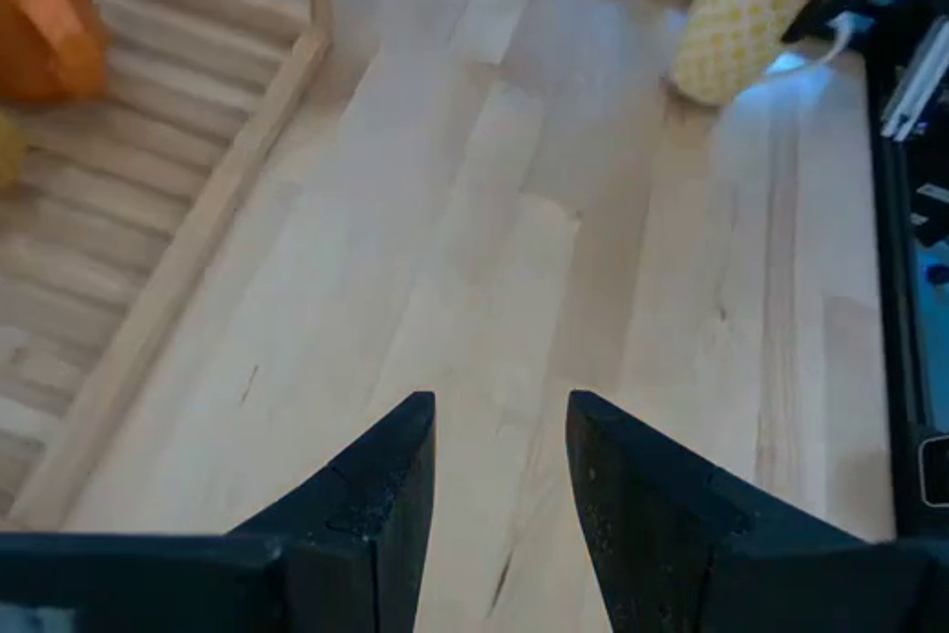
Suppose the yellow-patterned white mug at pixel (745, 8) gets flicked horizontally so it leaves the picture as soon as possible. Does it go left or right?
Right

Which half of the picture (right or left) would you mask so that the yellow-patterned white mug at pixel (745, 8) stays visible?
Left

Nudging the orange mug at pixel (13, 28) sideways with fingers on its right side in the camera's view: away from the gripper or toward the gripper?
Away from the gripper

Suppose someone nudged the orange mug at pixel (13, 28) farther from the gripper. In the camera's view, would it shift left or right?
Left

